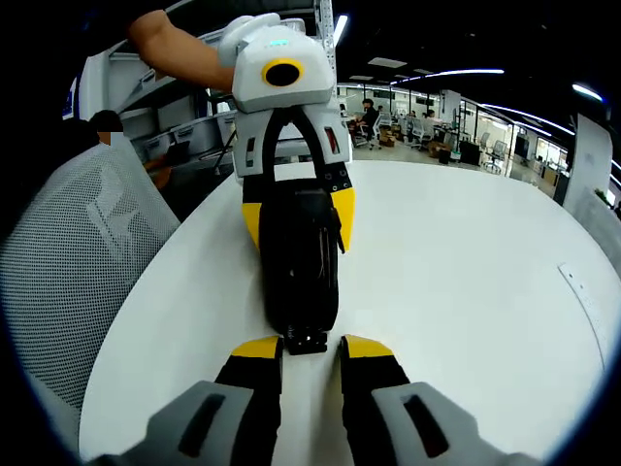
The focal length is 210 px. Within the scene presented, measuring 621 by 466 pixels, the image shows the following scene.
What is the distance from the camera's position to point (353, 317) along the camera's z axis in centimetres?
13.9

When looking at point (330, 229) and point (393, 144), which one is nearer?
point (330, 229)

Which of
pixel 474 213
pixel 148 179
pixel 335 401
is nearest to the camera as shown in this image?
pixel 335 401

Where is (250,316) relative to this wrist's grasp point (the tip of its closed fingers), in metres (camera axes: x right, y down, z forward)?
(-0.052, -0.003, 0.018)

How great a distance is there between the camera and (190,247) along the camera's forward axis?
223mm

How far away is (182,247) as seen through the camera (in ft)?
0.735

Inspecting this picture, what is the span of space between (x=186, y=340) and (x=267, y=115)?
0.634ft

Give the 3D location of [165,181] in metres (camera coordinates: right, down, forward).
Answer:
(-0.816, -0.319, 0.876)

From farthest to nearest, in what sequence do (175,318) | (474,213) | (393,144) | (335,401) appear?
1. (393,144)
2. (474,213)
3. (175,318)
4. (335,401)

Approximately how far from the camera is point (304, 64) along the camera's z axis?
0.339 feet

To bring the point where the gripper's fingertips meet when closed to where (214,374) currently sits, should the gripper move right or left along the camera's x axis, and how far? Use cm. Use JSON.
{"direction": "left", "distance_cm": 7.0}

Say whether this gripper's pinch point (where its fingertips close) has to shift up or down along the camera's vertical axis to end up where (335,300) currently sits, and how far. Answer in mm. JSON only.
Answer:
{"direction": "up", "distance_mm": 25}

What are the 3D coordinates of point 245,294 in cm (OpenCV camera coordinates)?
(-5.8, 4.7, 16.2)

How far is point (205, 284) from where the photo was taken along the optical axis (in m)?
0.171

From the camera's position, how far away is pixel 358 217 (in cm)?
25.4

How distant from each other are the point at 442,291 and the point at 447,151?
15.259 ft

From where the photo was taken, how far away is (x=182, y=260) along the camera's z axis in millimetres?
202

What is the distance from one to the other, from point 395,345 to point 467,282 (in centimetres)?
10.1

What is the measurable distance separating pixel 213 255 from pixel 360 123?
14.390 feet

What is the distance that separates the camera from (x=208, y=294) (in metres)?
0.162

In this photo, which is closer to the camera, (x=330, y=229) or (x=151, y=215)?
(x=330, y=229)

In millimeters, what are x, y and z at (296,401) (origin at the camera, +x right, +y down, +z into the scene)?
(-10, 94, 91)

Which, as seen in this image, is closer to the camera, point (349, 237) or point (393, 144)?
point (349, 237)

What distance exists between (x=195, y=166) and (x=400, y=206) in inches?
41.30

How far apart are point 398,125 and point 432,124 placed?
1.023 m

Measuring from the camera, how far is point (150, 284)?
16.9 cm

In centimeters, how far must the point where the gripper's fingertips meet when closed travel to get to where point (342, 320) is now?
2.0
